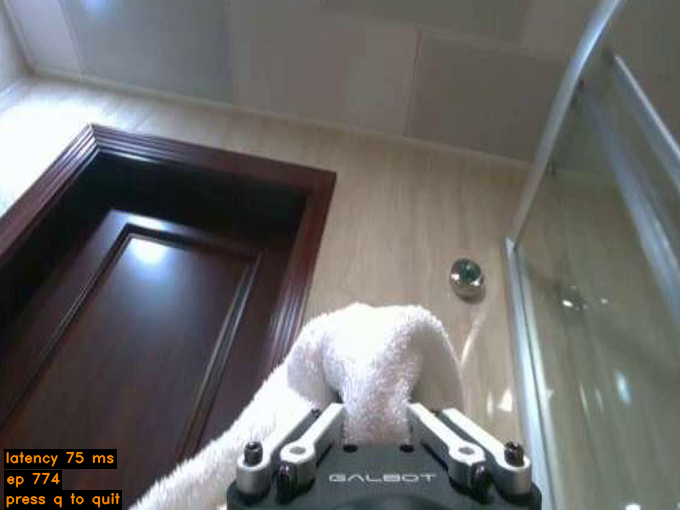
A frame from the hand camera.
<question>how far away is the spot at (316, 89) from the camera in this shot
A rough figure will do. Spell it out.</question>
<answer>one thousand two hundred twenty-four millimetres</answer>
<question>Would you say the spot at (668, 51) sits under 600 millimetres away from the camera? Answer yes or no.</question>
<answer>no</answer>
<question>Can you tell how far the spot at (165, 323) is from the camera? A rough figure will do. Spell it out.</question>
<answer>nine hundred eighty-nine millimetres</answer>
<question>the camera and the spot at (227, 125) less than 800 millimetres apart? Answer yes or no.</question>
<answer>no</answer>
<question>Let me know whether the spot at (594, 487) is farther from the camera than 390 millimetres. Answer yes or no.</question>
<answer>yes</answer>
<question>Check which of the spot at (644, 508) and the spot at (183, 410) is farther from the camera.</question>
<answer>the spot at (183, 410)</answer>
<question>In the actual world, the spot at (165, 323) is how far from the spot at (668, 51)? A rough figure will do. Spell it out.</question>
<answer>one thousand two hundred sixteen millimetres</answer>
